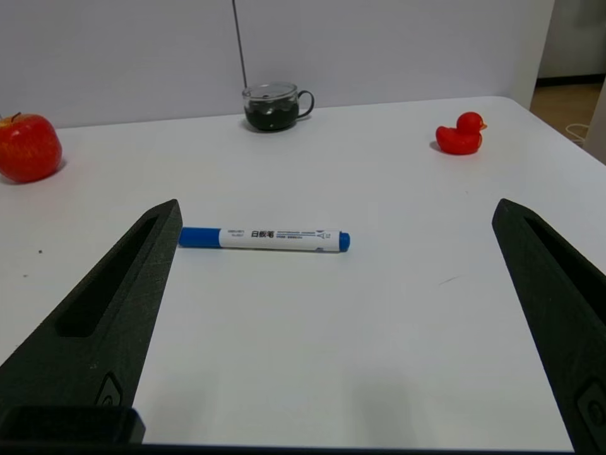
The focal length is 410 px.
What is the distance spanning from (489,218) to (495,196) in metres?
0.044

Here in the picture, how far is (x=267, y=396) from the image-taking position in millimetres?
237

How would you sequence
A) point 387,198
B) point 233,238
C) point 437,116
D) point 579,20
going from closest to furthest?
point 233,238 → point 387,198 → point 437,116 → point 579,20

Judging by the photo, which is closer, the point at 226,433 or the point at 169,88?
the point at 226,433

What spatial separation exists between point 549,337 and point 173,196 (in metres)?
0.409

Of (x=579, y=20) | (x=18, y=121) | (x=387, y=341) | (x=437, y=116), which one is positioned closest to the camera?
(x=387, y=341)

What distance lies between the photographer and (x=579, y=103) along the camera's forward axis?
2573 mm

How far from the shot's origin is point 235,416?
0.746ft

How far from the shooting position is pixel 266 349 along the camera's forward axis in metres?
0.265

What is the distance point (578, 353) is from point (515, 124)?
0.524m

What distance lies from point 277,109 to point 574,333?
0.509m

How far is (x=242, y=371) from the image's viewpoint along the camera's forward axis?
0.252 m

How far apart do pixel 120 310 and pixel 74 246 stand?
352 millimetres

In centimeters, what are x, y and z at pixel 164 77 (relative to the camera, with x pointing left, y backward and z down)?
(21.0, -61.7, -22.7)

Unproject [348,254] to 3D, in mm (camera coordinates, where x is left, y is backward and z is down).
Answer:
(-37, -341, 23)

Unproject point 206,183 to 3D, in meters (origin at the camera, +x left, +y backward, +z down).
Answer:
(0.110, -0.467, -0.050)

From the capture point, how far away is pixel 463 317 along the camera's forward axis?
27.6 cm

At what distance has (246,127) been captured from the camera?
594 mm

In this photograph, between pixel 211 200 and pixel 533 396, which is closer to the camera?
pixel 533 396

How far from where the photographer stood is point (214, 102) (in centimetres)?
63.9

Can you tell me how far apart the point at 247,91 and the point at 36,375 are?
564 millimetres

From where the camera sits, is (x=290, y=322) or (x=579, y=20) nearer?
(x=290, y=322)

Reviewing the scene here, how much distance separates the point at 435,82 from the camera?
618 mm
